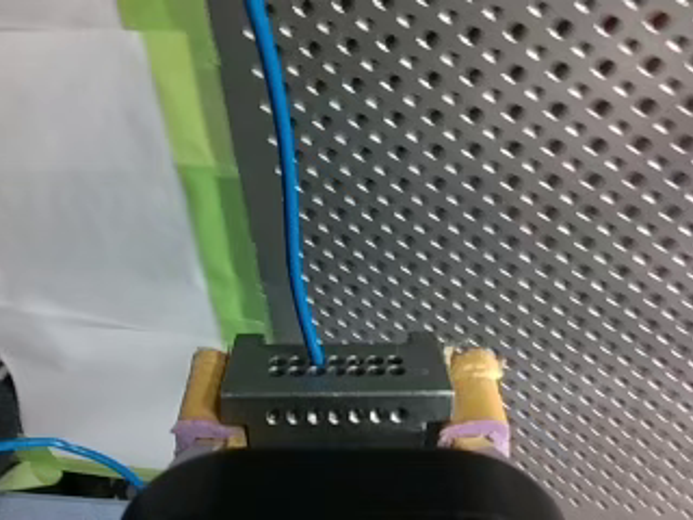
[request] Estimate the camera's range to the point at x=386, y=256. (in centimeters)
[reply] 40.6 cm.
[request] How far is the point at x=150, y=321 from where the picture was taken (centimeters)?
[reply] 50.6 cm.
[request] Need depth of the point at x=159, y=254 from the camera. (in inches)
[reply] 18.0 in.
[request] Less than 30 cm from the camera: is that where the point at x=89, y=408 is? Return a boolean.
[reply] False
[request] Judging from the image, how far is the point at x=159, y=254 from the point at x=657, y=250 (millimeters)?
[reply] 316 mm.
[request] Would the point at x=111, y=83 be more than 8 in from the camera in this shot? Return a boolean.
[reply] True
